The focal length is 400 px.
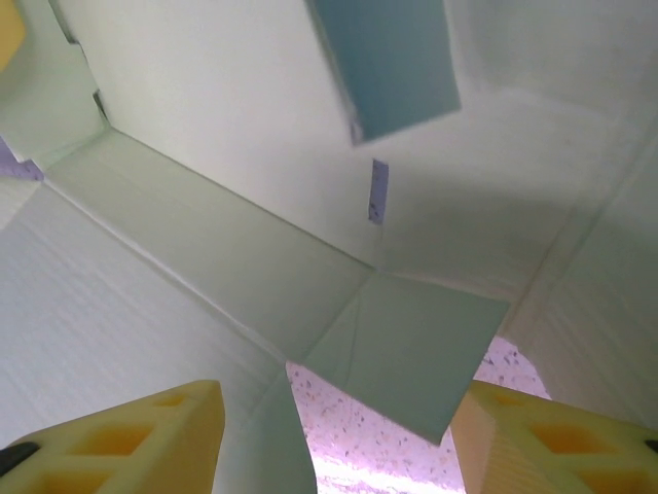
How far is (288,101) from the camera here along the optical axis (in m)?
0.10

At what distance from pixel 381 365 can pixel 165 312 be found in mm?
74

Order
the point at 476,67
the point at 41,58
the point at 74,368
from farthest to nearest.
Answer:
1. the point at 41,58
2. the point at 74,368
3. the point at 476,67

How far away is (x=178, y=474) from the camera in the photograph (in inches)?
2.79

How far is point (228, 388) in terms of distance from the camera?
0.377 ft

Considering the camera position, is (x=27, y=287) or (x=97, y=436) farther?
(x=27, y=287)

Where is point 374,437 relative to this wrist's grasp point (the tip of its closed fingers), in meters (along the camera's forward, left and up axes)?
(0.100, -0.020, -0.055)

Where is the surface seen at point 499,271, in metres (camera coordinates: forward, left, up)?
(0.093, -0.039, -0.005)

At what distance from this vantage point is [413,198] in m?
0.10

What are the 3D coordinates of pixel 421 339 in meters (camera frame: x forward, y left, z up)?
(0.097, -0.022, -0.021)

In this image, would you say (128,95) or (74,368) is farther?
(128,95)

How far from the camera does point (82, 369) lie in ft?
0.41

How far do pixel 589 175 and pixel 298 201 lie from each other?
0.08 meters

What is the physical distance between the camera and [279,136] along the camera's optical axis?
0.370 ft

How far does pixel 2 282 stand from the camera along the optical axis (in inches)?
5.93

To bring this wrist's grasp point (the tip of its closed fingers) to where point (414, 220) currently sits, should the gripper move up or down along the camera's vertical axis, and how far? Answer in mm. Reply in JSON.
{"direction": "up", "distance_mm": 42}

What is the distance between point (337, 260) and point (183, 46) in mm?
78

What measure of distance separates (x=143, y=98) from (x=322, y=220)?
0.281 ft

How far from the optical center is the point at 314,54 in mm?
87

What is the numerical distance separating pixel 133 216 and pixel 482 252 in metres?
0.12

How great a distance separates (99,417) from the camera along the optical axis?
0.07 meters

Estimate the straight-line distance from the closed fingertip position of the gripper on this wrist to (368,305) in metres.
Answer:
0.03

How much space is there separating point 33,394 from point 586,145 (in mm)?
162

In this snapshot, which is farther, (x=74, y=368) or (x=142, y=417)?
(x=74, y=368)

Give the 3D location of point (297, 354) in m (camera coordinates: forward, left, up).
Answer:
(0.115, 0.009, -0.029)

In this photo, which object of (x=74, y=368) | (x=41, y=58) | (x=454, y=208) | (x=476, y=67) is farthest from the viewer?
(x=41, y=58)

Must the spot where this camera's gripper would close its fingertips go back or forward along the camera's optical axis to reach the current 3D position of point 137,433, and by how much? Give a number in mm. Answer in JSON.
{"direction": "back", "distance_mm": 21}
